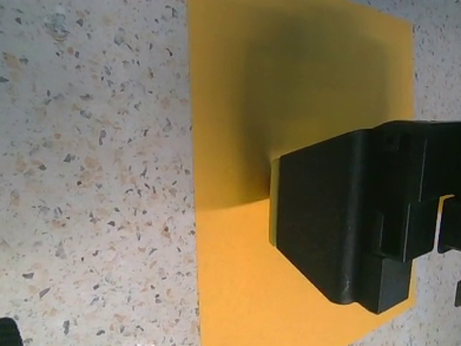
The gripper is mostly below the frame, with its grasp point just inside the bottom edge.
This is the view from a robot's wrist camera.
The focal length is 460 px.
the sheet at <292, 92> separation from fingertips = 15 cm.
